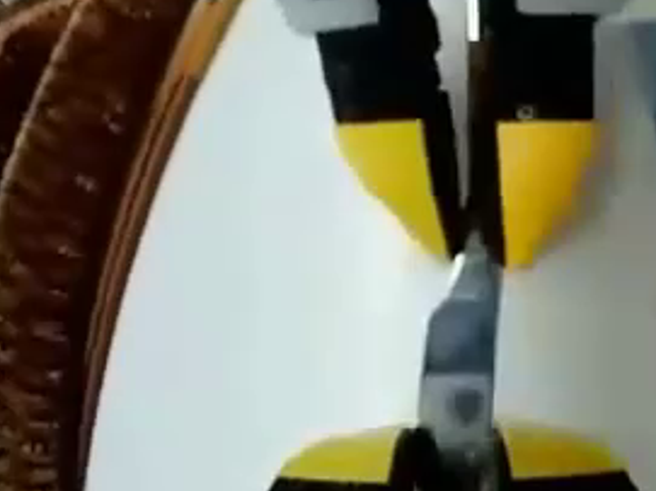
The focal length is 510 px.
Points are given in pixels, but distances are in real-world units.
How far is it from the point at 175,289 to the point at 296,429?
0.214ft

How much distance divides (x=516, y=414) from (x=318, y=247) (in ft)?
0.246

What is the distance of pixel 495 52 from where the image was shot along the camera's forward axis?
0.296 ft

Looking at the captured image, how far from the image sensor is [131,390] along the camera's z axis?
16.7cm

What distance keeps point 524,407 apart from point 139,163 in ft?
0.536

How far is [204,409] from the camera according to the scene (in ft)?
0.503

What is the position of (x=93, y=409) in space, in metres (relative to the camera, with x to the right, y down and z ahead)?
(-0.090, 0.061, 0.171)

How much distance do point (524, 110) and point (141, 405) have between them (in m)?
0.150

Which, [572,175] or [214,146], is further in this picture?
[214,146]

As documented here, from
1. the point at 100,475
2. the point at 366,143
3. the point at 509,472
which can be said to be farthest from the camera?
the point at 100,475

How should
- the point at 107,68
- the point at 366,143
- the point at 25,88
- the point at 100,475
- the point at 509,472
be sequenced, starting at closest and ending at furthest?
the point at 509,472 → the point at 366,143 → the point at 100,475 → the point at 107,68 → the point at 25,88

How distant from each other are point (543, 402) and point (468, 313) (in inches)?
1.20

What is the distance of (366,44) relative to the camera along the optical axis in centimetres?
9.8

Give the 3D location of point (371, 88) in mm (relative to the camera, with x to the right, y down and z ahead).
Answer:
(9, -32, 103)

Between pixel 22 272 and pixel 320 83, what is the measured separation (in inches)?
5.01

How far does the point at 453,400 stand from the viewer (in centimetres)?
12.4

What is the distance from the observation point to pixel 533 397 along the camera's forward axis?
11.7 cm

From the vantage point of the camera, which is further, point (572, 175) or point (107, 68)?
point (107, 68)

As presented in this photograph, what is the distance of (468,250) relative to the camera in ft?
0.441

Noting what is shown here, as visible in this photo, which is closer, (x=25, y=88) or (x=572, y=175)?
(x=572, y=175)

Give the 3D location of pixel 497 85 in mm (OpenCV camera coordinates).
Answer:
(33, -31, 93)

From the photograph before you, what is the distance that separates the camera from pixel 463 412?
0.124 m

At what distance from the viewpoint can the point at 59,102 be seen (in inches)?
6.70
